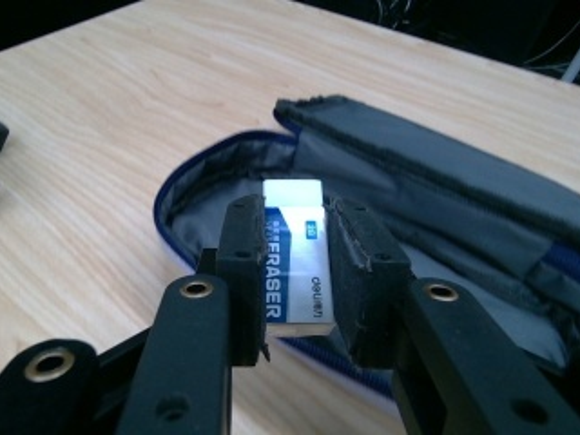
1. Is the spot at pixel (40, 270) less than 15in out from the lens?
yes
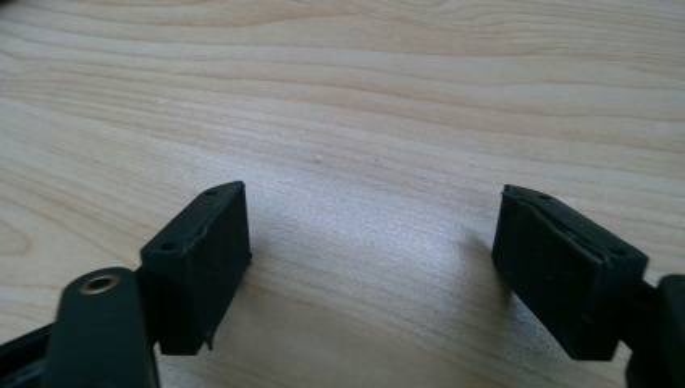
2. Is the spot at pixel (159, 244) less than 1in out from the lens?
no
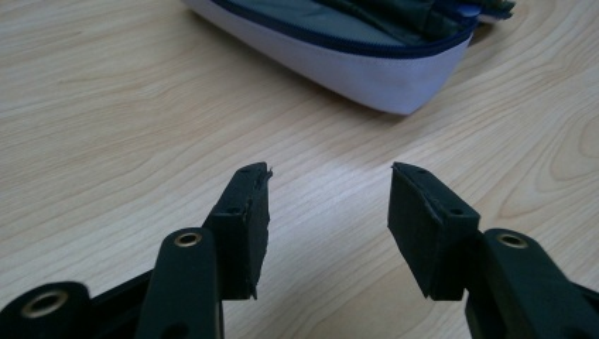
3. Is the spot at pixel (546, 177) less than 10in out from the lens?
yes
